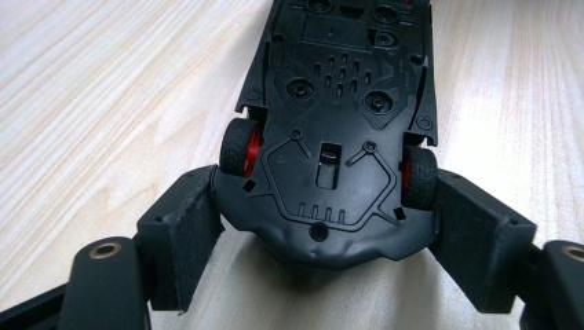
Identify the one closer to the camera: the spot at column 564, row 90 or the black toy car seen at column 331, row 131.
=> the black toy car seen at column 331, row 131
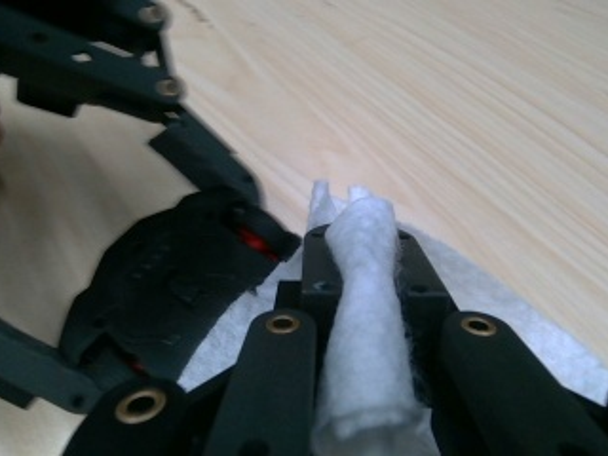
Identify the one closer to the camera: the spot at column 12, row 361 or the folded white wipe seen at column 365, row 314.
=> the folded white wipe seen at column 365, row 314
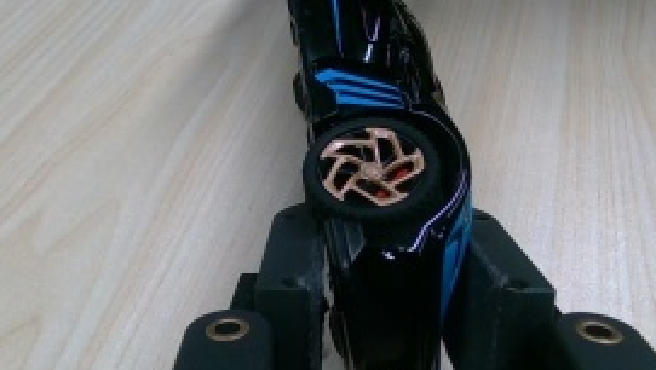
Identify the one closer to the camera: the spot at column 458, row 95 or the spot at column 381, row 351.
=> the spot at column 381, row 351
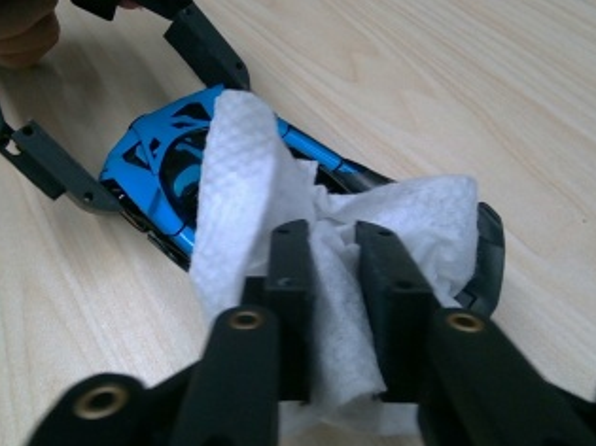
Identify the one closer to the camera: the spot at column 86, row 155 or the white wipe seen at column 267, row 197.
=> the white wipe seen at column 267, row 197
